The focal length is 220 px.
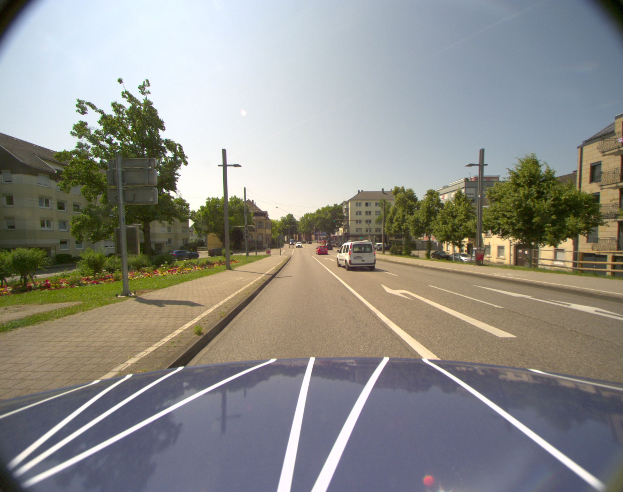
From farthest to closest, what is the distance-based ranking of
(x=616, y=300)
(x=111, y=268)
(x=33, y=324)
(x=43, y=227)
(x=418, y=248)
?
(x=418, y=248) > (x=43, y=227) > (x=111, y=268) > (x=616, y=300) > (x=33, y=324)

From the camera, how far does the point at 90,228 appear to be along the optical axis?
65.9ft

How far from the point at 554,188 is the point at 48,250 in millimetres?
52190

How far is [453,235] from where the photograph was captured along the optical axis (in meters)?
20.7

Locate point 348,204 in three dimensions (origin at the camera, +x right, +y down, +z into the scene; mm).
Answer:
(12406, -15212, 75123)

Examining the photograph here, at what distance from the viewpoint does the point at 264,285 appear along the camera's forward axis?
30.2 feet

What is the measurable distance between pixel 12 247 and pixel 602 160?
203 ft

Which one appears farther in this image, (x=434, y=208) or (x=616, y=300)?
(x=434, y=208)

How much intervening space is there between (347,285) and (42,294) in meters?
11.3

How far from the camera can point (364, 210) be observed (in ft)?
240

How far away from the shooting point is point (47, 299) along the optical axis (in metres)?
6.97

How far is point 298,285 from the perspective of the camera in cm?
967

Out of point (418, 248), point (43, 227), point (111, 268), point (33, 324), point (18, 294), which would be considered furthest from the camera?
point (418, 248)

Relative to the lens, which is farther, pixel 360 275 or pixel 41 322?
pixel 360 275

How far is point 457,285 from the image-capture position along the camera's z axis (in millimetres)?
8832

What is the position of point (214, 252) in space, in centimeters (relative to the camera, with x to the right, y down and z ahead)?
(-1781, 73, 3964)

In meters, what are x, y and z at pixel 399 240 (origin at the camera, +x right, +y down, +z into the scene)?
(28.29, -2.73, 71.31)

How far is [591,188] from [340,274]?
25.3 m

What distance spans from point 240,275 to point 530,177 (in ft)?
61.5

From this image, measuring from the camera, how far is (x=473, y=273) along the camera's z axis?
37.6 ft

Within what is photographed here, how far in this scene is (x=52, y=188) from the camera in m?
28.1

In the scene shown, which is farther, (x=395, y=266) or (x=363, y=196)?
(x=363, y=196)

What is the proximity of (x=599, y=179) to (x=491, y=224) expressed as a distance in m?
13.6
